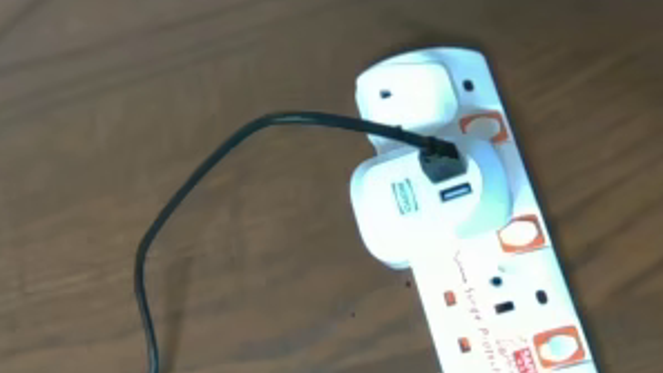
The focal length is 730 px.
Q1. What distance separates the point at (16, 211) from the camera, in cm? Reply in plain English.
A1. That's 43.6 cm.

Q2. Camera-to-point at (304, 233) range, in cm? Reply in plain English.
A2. Close to 39.3 cm.

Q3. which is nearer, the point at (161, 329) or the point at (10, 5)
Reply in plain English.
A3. That's the point at (161, 329).

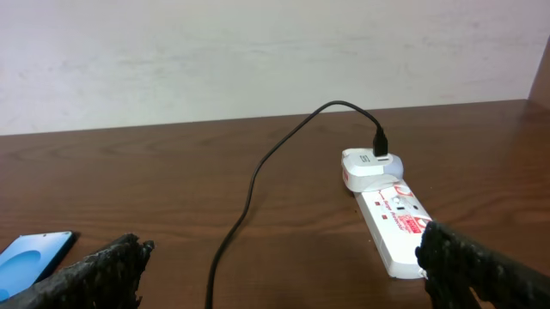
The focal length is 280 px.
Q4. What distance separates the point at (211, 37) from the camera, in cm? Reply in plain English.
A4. That's 55.0 cm.

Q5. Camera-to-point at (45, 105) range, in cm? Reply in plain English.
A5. Close to 62.1 cm.

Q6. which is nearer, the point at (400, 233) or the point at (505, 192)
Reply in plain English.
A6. That's the point at (400, 233).

